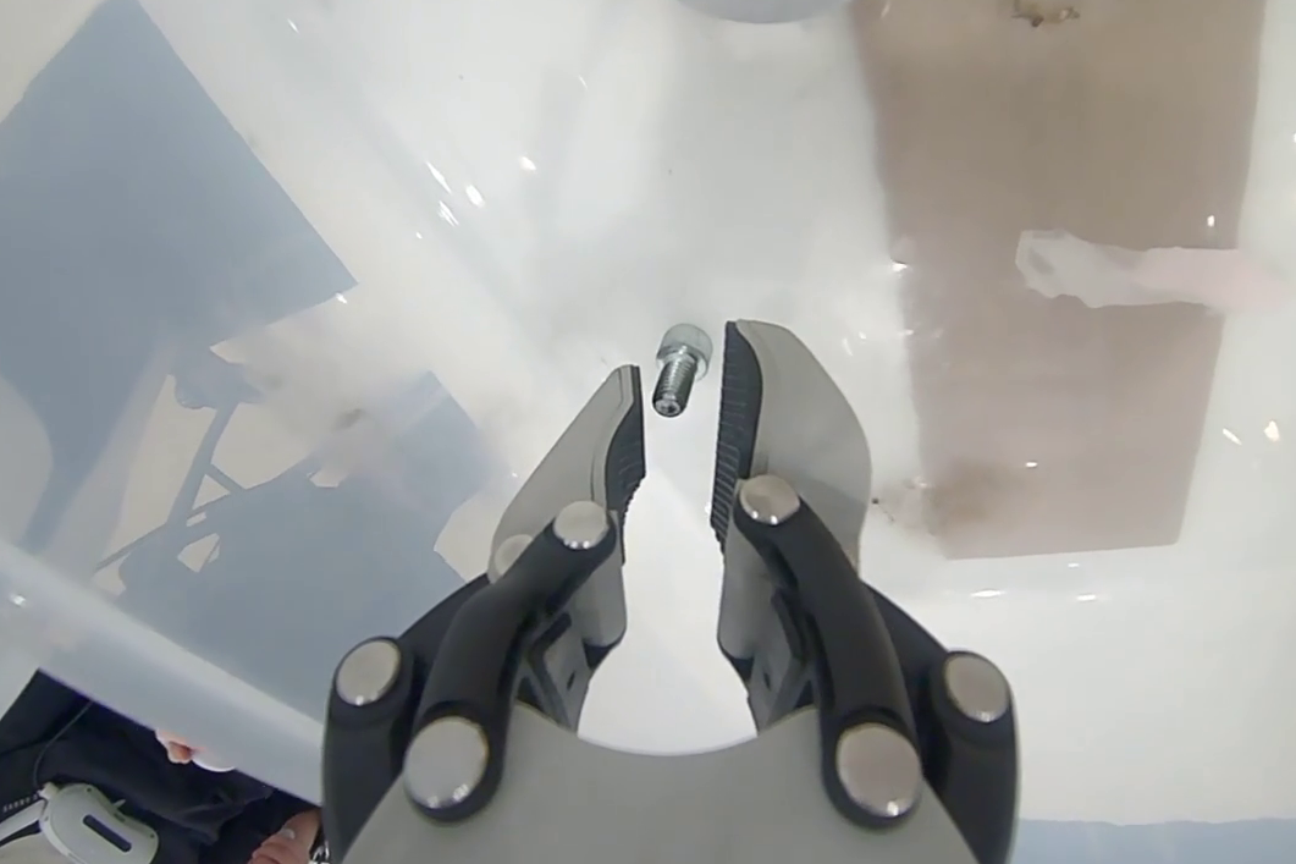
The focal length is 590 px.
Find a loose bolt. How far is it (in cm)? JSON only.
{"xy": [672, 386], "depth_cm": 13.3}
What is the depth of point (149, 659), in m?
0.069
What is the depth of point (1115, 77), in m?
0.093
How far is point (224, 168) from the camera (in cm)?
12.7
